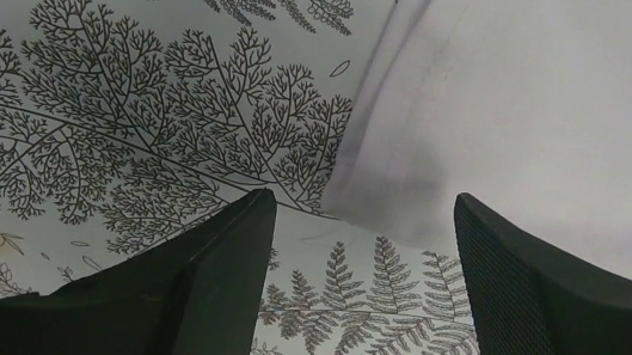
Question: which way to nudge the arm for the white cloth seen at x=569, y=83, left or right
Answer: Right

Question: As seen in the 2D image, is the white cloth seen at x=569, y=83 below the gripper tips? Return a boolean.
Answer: False

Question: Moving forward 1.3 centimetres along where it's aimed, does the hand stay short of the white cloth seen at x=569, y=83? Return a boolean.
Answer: True

